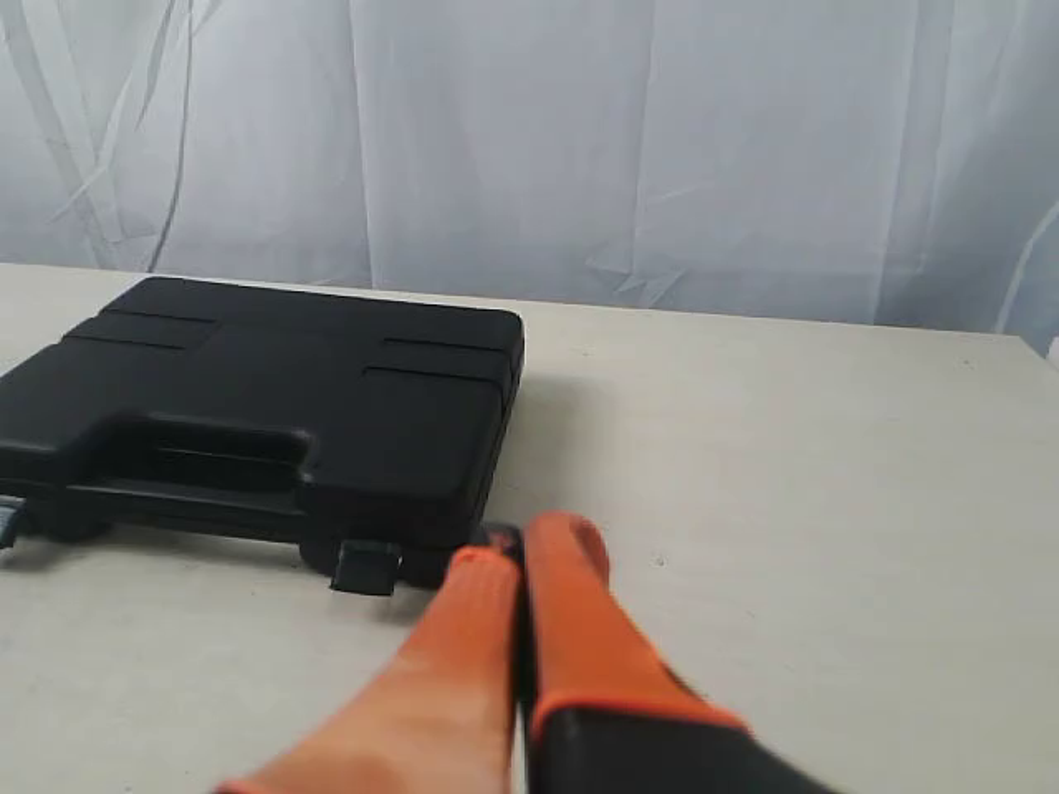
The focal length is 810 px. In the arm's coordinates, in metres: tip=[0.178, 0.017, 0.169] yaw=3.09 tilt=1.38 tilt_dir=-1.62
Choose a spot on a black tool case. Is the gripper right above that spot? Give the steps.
Black tool case: at (263, 407)
Spot straight below the gripper: below the image
Offset right in the image: about -0.122 m
Offset up in the image: about 0.245 m
Image right, in the arm's axes = (cos(yaw), sin(yaw)) = (cos(3.09), sin(3.09)) = (-0.999, 0.052)
Image up, in the arm's axes = (-sin(yaw), cos(yaw)) = (-0.052, -0.999)
Move = offset right * image right + offset up * image up = -0.122 * (-0.999, 0.052) + 0.245 * (-0.052, -0.999) = (0.109, -0.251) m
New position = tip + move = (0.178, 0.017) + (0.109, -0.251) = (0.287, -0.234) m
Distance to move = sqrt(0.109^2 + (-0.251)^2) = 0.274 m
Lined up (within 0.02 m)? 0.274 >= 0.02, so no
